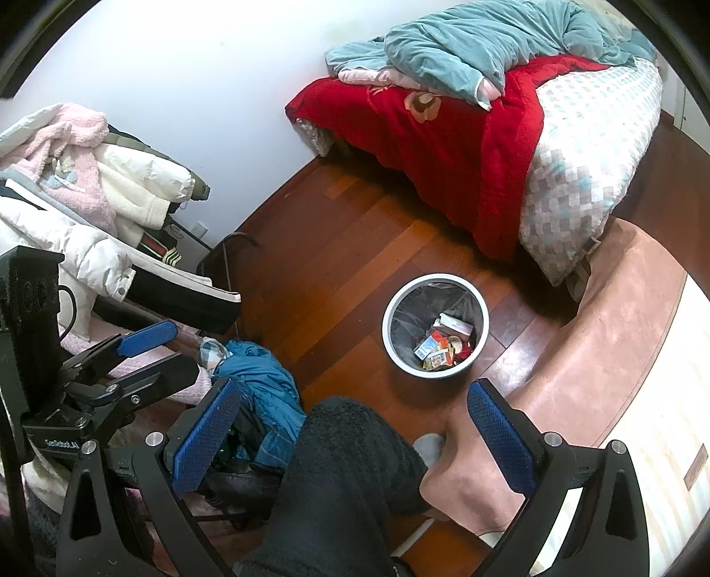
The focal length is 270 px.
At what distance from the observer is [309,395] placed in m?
0.966

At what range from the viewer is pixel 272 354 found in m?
1.034

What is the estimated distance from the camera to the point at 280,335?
114.6cm

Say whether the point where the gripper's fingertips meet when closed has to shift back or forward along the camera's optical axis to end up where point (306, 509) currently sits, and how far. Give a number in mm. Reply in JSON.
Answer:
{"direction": "forward", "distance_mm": 177}

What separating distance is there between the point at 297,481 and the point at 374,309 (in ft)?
2.343

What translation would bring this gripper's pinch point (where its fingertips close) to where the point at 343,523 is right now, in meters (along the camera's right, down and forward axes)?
(-0.013, 0.275, 0.162)

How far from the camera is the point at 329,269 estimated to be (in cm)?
118.1

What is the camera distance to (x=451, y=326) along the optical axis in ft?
2.394

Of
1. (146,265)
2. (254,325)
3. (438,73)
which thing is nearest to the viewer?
(438,73)

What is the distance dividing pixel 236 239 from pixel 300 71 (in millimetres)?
1106

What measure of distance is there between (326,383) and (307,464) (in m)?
0.583

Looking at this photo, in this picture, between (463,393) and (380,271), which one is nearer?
(463,393)

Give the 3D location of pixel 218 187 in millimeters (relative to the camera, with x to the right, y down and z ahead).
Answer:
(-776, -661, 1362)

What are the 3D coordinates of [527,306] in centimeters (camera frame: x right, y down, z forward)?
(56.5, 1.7, 75.8)

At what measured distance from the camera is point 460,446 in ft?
1.131

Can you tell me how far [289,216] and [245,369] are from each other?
3.183ft

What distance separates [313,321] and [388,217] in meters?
0.555

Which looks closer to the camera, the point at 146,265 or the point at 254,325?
the point at 146,265

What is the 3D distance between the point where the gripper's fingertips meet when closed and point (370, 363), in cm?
81.4

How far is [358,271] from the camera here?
1.108 metres

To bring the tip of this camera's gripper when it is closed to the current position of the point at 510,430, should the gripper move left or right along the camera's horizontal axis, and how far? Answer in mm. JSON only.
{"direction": "right", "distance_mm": 52}

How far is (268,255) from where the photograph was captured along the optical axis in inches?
55.82

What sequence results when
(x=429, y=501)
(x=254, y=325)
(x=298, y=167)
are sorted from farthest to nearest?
(x=298, y=167) > (x=254, y=325) > (x=429, y=501)

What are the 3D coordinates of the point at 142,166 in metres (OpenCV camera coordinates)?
(-0.713, -0.458, 0.638)

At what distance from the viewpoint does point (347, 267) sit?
1.145 metres

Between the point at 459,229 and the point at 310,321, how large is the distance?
2.285 feet

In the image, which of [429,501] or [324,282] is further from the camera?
[324,282]
